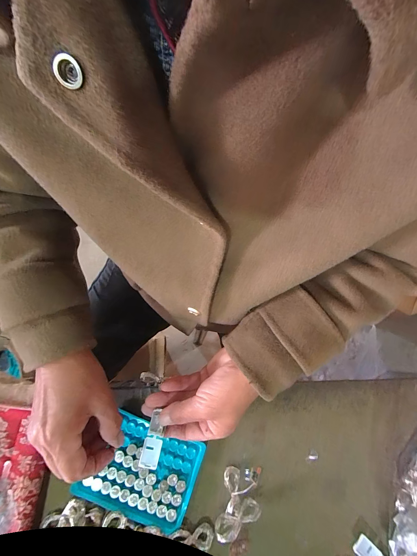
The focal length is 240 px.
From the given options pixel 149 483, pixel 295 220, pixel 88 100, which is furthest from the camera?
pixel 149 483

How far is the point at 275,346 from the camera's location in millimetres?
235

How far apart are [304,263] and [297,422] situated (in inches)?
9.22

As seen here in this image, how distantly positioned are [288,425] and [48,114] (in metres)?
0.388

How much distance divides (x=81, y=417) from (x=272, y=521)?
0.251m

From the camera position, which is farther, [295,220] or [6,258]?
[6,258]

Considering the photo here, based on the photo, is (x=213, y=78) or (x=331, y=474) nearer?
(x=213, y=78)

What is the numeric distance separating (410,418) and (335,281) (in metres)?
0.235

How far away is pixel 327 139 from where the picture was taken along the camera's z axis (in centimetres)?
14.1

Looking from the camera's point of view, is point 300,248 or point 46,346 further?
point 46,346

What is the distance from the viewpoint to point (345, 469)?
29.1 centimetres

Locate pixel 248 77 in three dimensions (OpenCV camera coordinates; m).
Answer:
(0.018, -0.090, 0.106)

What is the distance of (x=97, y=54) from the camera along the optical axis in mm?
92

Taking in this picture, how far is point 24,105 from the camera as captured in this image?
0.144m

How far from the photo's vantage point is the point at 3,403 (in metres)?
0.280

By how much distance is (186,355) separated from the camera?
0.979 m

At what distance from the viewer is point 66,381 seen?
22.1 centimetres

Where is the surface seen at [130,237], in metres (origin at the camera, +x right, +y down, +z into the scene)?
(-0.070, -0.037, 0.212)

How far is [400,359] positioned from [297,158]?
4.148 feet

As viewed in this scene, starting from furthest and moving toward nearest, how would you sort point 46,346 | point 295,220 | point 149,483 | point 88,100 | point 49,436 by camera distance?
point 149,483, point 46,346, point 49,436, point 295,220, point 88,100

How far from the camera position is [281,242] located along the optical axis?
0.624 feet

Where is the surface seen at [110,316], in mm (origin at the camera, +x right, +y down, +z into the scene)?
(-173, 69, 420)

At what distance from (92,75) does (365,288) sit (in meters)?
0.263
